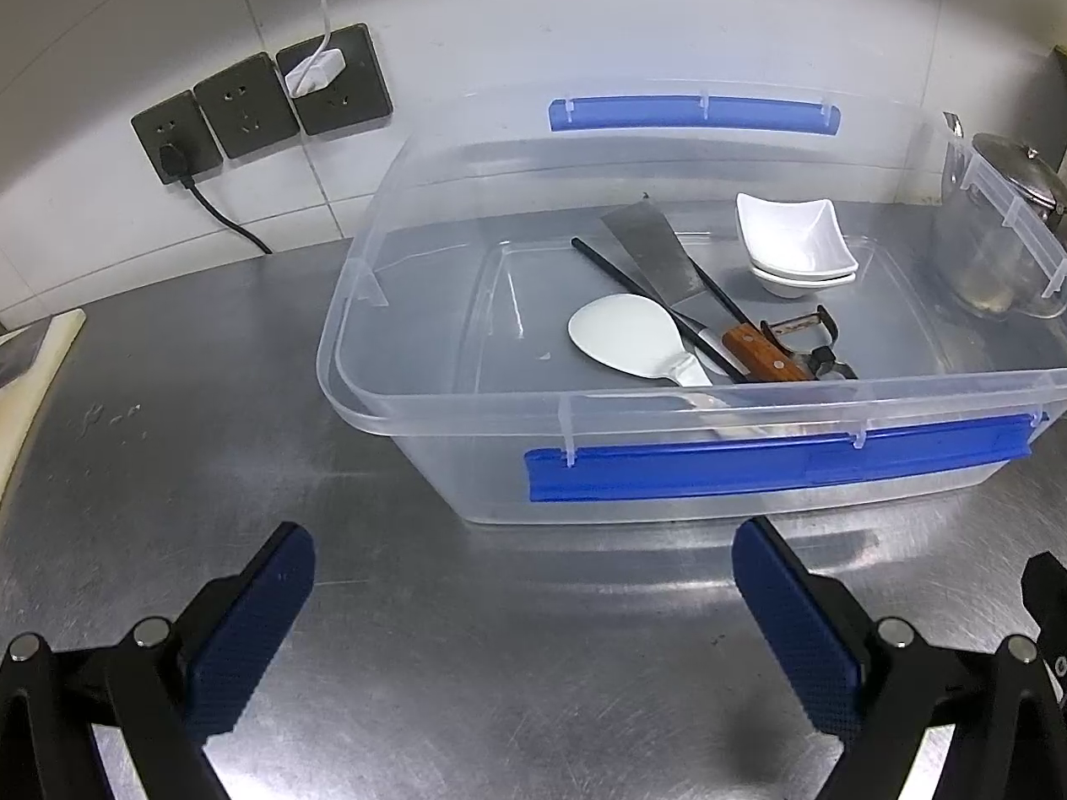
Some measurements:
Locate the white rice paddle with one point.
(x=630, y=342)
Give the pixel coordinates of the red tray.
This image doesn't seem to have a red tray in it.
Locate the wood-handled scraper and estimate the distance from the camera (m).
(x=651, y=247), 0.401 meters
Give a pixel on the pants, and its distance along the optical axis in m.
I can't tell, because I don't see any pants.
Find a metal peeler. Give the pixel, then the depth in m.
(x=807, y=332), 0.339 meters
